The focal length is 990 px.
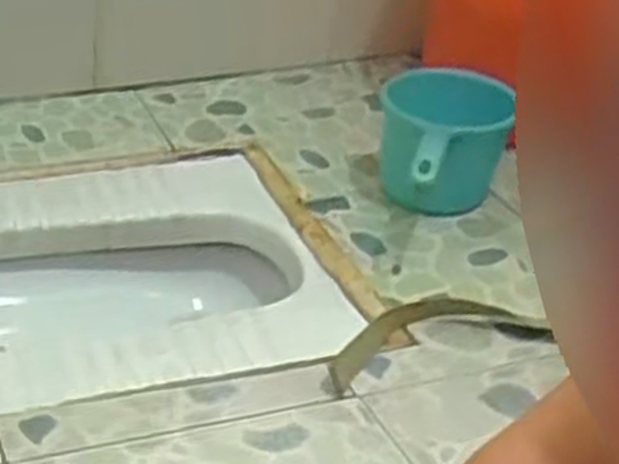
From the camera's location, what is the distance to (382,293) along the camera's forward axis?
0.974 metres

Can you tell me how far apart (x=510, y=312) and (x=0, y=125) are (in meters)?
0.619

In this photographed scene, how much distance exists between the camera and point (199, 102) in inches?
49.96

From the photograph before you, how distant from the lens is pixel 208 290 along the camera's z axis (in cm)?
110.1

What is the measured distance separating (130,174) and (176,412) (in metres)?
0.373

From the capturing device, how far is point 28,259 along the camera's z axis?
3.392ft

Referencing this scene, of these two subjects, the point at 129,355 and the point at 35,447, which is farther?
the point at 129,355

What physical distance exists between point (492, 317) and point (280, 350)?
19.4 centimetres

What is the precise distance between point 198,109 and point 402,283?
1.316ft

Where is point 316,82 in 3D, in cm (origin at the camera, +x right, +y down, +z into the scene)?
(0.4, -19.0, 131.4)

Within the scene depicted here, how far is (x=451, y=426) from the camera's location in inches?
32.37

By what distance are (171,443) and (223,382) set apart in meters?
0.091

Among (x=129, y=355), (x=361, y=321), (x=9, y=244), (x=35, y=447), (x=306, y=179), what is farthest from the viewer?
(x=306, y=179)

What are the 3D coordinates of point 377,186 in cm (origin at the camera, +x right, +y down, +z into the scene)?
(6.9, -4.9, 113.2)

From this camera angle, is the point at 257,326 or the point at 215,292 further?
the point at 215,292

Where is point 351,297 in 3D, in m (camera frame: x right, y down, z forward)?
(0.037, 0.063, 0.969)

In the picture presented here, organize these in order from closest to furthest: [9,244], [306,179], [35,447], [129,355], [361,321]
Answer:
[35,447] → [129,355] → [361,321] → [9,244] → [306,179]

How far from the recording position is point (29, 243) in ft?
3.367

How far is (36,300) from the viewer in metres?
1.006

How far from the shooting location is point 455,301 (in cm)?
94.5

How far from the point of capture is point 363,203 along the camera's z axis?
3.609 ft

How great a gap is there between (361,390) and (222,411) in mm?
121

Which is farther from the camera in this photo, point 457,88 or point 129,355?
point 457,88
